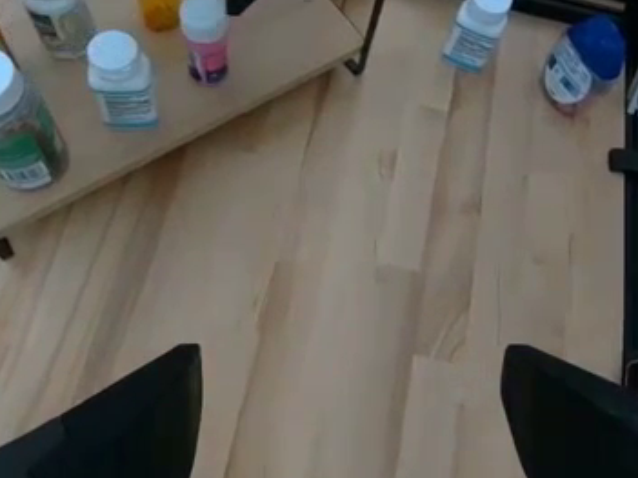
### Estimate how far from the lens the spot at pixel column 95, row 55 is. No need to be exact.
I'd estimate 0.47 m.

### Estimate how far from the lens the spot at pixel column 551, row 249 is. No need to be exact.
I'd estimate 0.59 m.

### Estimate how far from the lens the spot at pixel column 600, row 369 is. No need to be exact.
I'd estimate 0.54 m.

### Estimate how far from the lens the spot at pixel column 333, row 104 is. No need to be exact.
I'd estimate 0.63 m.

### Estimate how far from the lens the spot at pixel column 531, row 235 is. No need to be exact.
I'd estimate 0.59 m.

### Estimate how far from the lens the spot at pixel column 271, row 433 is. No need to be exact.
I'd estimate 0.49 m.

